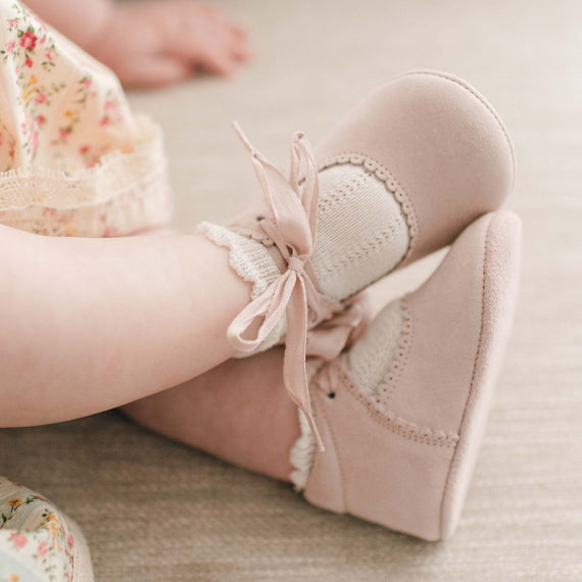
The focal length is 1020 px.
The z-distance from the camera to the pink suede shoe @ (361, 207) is 31.1 centimetres.
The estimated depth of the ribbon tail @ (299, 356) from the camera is 29.5 centimetres.
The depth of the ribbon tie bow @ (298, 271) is 30.0 centimetres.
